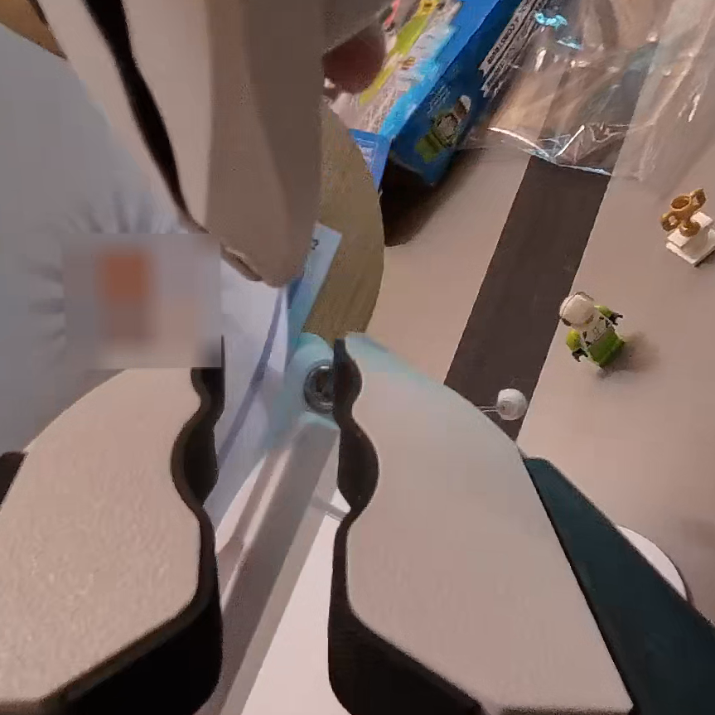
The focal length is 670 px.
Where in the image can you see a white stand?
[262,712]

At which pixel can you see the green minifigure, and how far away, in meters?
[593, 334], 0.296 meters

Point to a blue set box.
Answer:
[468,58]

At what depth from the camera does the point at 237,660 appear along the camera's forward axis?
142mm

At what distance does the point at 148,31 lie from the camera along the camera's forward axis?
3.51 inches

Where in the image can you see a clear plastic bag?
(649, 41)

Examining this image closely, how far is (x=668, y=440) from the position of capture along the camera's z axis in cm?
28.3

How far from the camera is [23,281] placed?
137 millimetres

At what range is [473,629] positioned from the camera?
0.071 m

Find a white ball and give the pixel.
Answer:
(509, 403)

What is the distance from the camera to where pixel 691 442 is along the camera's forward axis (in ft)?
0.911

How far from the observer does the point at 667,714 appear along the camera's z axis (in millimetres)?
65

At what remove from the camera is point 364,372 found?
0.113 meters
